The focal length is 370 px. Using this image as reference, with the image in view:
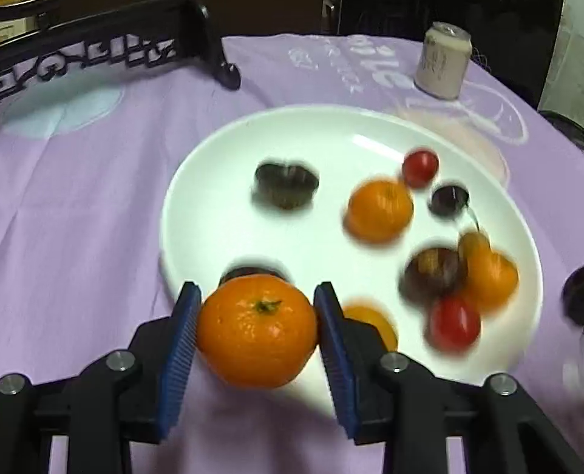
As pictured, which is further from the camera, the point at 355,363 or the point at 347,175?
the point at 347,175

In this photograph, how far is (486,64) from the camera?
1113 millimetres

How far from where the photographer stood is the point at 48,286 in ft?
0.654

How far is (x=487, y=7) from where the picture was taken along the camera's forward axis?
37.49 inches

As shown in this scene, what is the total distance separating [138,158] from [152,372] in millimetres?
254

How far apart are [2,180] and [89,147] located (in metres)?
0.089

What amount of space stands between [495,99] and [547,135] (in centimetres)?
9.5

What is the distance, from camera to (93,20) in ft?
0.950

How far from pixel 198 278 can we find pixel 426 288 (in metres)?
0.128

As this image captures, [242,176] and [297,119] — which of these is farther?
[297,119]

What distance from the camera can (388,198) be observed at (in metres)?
0.234

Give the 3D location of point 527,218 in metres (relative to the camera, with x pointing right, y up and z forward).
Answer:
(0.217, 0.011, 0.294)

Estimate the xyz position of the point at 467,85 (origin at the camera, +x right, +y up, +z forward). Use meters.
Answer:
(0.263, 0.213, 0.472)

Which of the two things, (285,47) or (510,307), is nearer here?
(510,307)

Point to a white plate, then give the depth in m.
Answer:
(232, 151), 0.267 m

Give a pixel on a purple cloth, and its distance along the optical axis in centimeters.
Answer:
(13, 266), 20.1 centimeters

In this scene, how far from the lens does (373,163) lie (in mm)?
306

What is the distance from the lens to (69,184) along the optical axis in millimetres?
264

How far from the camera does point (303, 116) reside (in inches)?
11.84

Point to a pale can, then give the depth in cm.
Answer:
(444, 60), 39.8 cm
